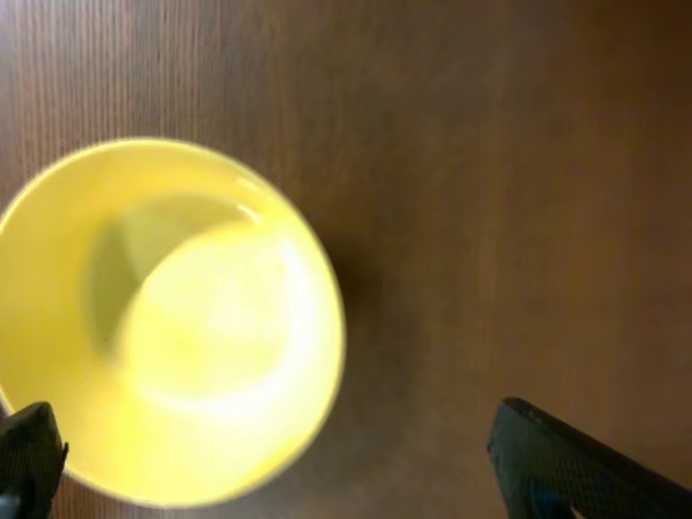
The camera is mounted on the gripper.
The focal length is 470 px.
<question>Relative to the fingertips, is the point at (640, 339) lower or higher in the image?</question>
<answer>higher</answer>
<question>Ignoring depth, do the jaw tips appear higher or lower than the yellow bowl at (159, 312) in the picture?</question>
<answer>lower</answer>
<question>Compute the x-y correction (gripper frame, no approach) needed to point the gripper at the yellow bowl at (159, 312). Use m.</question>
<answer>0.051 to the left and 0.035 down</answer>
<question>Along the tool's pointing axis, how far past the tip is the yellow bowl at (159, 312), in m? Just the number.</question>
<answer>0.098</answer>
